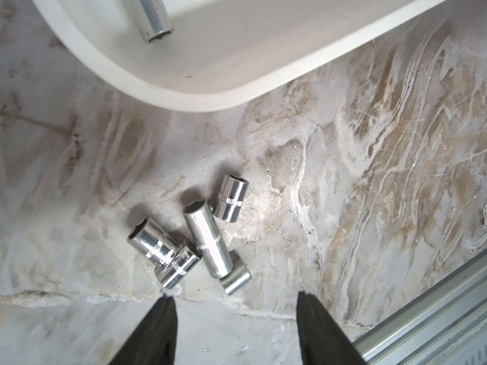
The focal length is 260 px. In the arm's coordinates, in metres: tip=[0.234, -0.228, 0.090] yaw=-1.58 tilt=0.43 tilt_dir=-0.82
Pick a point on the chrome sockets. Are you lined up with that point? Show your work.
Chrome sockets: pixel (208, 245)
Spot straight below the gripper: (205, 234)
Offset right in the image ≈ 0.002 m
Offset up in the image ≈ -0.007 m
Image right, in the arm's axes = (cos(yaw), sin(yaw)) = (cos(-1.58), sin(-1.58)) = (-0.009, -1.000)
Image up, in the arm's axes = (-sin(yaw), cos(yaw)) = (1.000, -0.009)
Move = offset right × image right + offset up × image up = 0.002 × (-0.009, -1.000) + (-0.007) × (1.000, -0.009) = (-0.007, -0.002) m
Goal = tip + move = (0.234, -0.228) + (-0.007, -0.002) = (0.227, -0.230) m
Distance to move = √((-0.007)² + (-0.002)²) = 0.007 m
Lined up (within 0.02 m)? 0.007 < 0.02, so yes
